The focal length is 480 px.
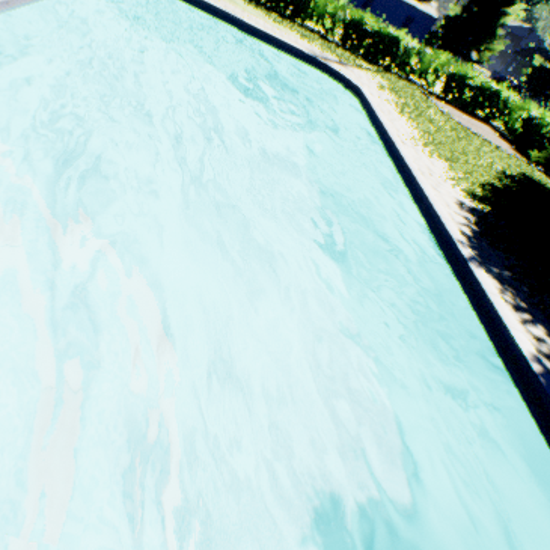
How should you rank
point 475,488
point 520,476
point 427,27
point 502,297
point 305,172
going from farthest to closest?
point 427,27
point 305,172
point 502,297
point 475,488
point 520,476

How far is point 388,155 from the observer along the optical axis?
46.4 feet

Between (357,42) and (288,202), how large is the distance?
643 inches

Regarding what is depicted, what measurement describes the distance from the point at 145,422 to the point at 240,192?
331 inches

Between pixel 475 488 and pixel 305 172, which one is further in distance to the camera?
pixel 305 172

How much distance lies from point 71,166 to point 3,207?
3.05 metres

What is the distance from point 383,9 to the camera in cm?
5316

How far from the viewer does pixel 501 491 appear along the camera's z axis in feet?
23.1

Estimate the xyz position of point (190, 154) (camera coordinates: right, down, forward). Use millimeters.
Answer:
(-2442, -3453, 13322)

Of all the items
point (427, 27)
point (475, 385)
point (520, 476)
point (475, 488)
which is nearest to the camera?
point (520, 476)

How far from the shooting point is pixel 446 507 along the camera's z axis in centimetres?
756

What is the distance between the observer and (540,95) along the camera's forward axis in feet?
213

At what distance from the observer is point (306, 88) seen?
1994 centimetres

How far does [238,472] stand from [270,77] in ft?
56.9

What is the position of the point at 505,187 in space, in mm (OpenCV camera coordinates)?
(6916, -2749, 15822)

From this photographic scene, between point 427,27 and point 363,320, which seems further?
point 427,27

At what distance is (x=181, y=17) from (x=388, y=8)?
42.7 m

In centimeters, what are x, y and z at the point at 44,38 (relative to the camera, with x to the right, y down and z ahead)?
(-598, -615, 1142)

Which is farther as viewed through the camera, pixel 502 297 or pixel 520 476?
pixel 502 297

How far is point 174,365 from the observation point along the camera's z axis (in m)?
6.82

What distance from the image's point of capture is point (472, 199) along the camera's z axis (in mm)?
13116

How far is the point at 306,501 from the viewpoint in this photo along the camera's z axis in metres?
6.29

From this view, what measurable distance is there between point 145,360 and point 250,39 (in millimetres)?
16240
